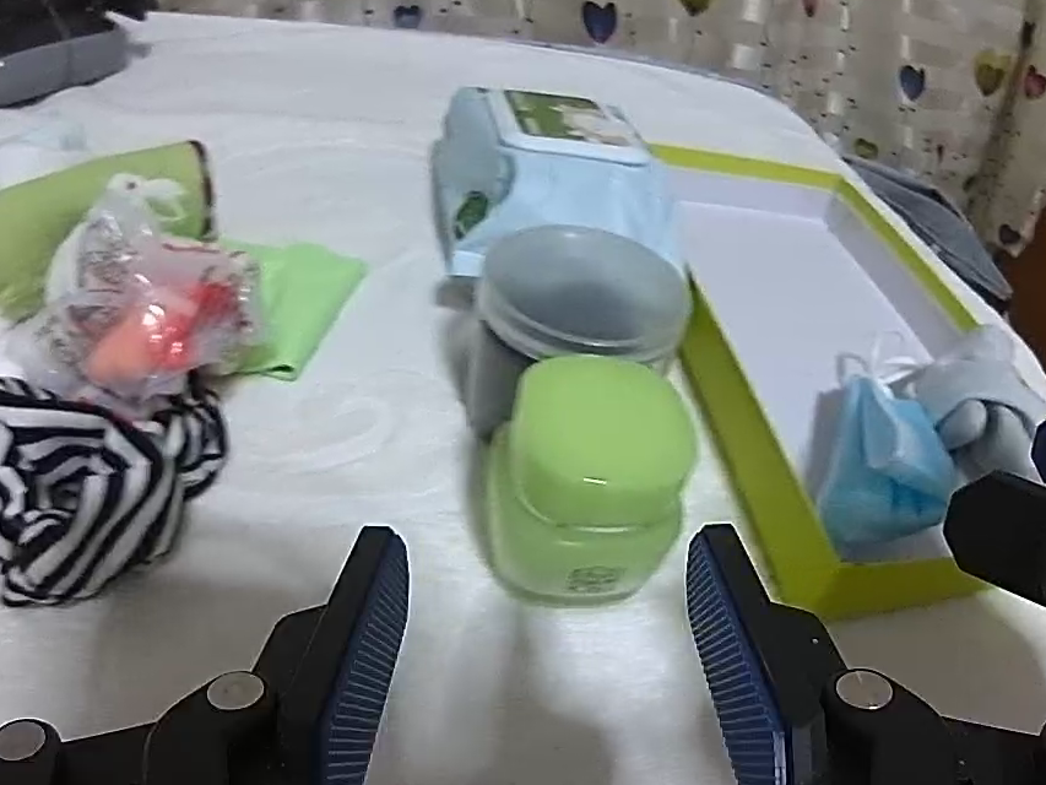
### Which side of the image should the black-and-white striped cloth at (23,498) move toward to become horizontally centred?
right

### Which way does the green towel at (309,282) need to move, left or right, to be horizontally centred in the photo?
right

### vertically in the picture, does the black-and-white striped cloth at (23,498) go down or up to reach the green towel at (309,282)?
up

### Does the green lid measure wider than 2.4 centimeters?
Yes

